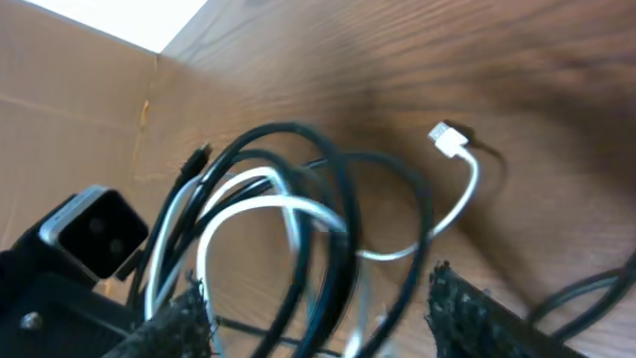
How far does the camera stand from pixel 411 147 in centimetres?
24.4

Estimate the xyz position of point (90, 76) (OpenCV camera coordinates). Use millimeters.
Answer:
(-523, -237, 796)

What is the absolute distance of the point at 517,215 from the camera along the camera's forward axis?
18.5 centimetres

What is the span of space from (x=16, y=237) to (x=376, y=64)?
31.41 inches

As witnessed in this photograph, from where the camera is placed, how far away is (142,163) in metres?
0.777

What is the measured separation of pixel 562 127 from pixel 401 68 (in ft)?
0.394

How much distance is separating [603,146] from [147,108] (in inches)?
34.95

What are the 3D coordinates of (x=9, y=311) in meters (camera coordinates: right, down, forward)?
(-0.122, 0.053, 0.135)

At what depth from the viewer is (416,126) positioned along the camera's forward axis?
0.245m

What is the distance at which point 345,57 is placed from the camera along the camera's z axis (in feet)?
1.046

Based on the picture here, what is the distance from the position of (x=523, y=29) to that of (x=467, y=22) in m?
0.038

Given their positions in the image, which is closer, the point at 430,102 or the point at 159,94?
the point at 430,102

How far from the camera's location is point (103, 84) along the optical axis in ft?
2.667

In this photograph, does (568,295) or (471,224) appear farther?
(471,224)

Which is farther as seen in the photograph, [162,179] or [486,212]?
[162,179]

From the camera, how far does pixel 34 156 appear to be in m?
0.720

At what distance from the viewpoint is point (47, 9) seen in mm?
754

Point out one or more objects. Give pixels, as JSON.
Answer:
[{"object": "cables", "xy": [275, 201]}, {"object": "white cable", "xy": [465, 198]}]
